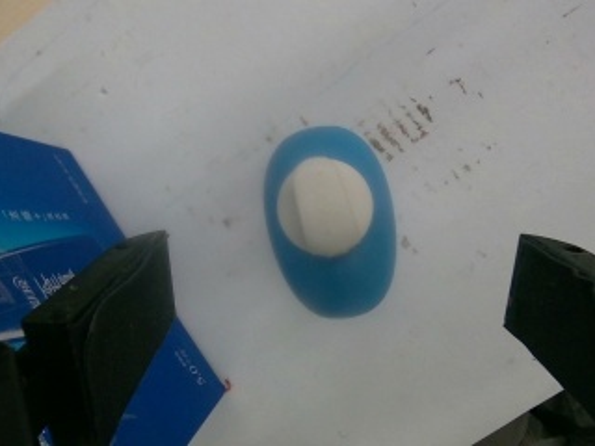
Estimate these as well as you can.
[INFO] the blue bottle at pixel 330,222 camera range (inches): 5.3
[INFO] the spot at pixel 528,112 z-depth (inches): 12.2
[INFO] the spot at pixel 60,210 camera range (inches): 11.1
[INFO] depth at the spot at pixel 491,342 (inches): 12.4
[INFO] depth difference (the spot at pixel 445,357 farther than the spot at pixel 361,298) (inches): 5.9
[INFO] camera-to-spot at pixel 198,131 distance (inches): 13.2
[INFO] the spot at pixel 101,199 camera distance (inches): 13.4
